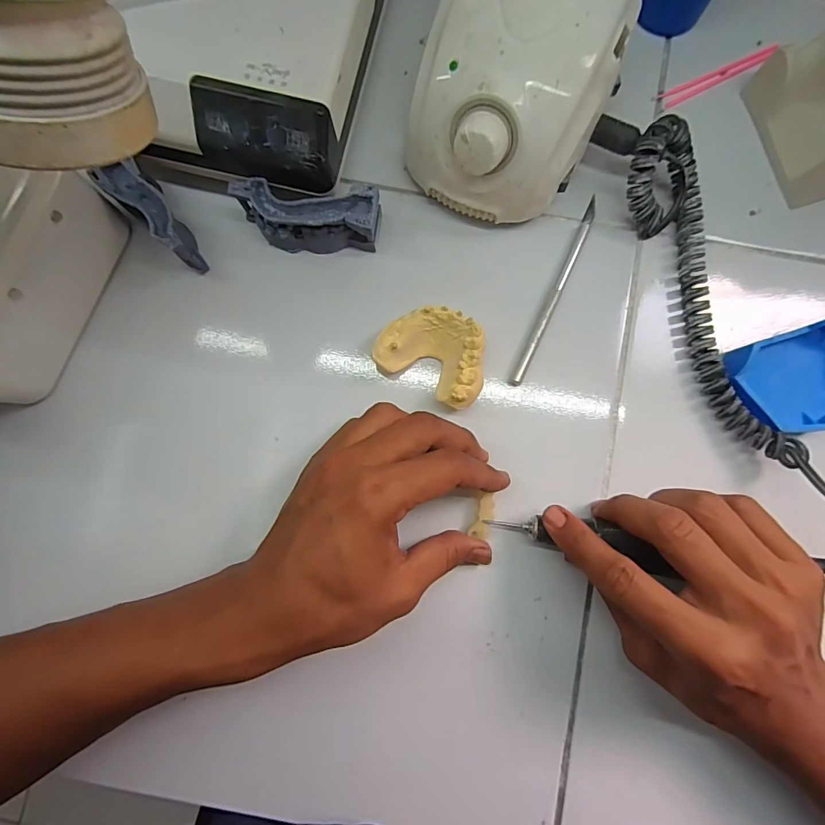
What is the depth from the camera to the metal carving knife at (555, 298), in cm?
28.2
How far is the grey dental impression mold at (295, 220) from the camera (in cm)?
27.2
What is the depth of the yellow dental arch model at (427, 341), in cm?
26.7
